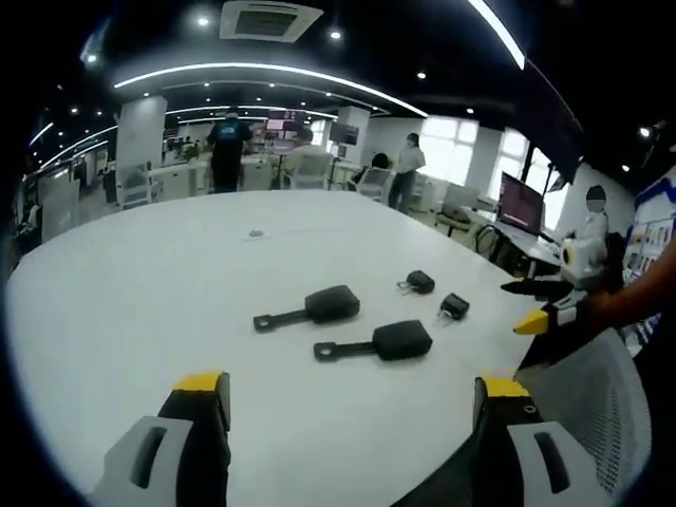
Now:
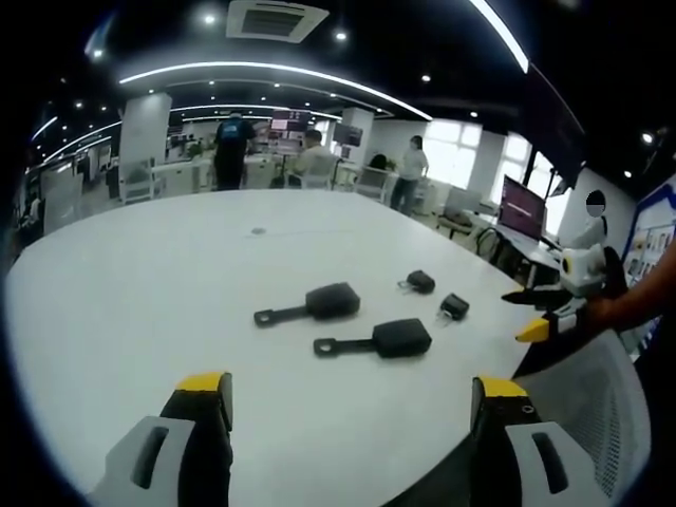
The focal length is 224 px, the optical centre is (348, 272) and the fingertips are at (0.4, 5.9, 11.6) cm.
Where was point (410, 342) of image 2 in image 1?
[410, 343]
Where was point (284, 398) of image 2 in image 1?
[283, 401]
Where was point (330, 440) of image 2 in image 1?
[327, 442]
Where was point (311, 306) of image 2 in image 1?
[310, 310]
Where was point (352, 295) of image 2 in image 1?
[351, 297]
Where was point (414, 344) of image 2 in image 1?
[415, 346]
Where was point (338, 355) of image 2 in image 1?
[338, 358]
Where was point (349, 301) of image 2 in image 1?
[348, 304]
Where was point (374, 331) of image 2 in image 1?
[374, 333]
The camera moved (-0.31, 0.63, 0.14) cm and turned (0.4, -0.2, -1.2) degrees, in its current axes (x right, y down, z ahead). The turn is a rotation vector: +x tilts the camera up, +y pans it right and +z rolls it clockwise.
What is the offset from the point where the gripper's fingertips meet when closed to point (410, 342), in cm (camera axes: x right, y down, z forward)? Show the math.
Same point in image 1: (410, 343)
Lens distortion: small
Corrected for the turn = (410, 343) rotated by (-0.4, 0.2, 1.2) degrees = (409, 346)
Disparity in y = 346 − 342 = 4 px, too small to triangulate
Depth by eye ≈ 27.6 cm
Right of the camera ≈ 8.1 cm
Down from the camera ≈ 9.1 cm
From the fingertips = (right, down, depth) − fingertips = (8.1, 9.1, 27.6) − (0.4, 5.9, 11.6) = (7.7, 3.2, 16.0) cm
Would closing now pinch that exact spot? no
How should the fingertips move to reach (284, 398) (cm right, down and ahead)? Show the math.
Same point in image 1: (283, 401)
Lens distortion: too large to triangulate
Depth by eye ≈ 19.9 cm
Right of the camera ≈ -6.6 cm
Down from the camera ≈ 13.1 cm
From the fingertips = (right, down, depth) − fingertips = (-6.6, 13.1, 19.9) − (0.4, 5.9, 11.6) = (-7.0, 7.2, 8.3) cm
Would closing now pinch that exact spot? no
